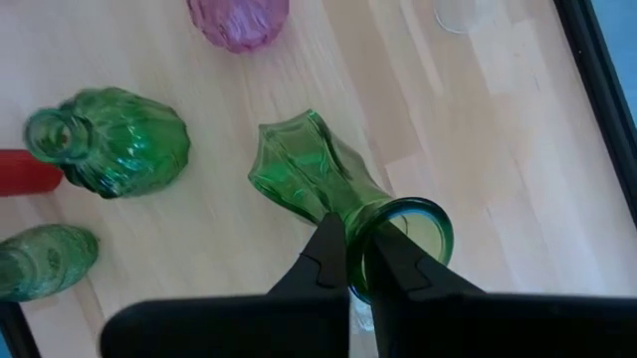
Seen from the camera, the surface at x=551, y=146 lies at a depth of 0.367 meters.
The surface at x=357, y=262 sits 0.091 meters from the camera.
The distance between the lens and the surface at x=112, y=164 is 0.170 meters.
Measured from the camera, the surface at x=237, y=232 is 0.377 meters away.
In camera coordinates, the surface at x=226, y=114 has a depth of 0.373 meters.
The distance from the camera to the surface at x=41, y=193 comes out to 0.369 meters.
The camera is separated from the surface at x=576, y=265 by 0.372 meters.
